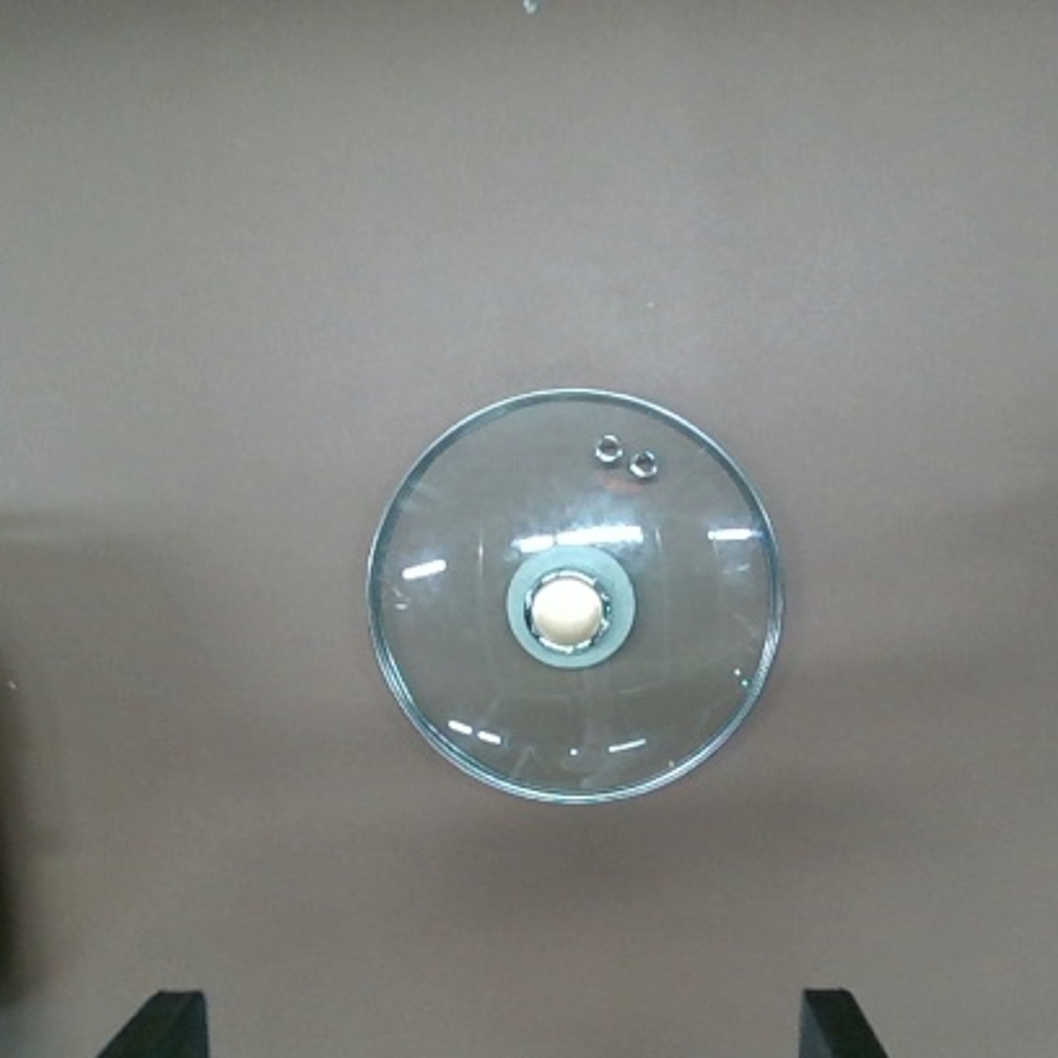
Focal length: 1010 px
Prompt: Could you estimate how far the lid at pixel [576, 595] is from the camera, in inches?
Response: Approximately 21.2 in.

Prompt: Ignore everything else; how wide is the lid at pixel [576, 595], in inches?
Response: Maybe 9.3 in.

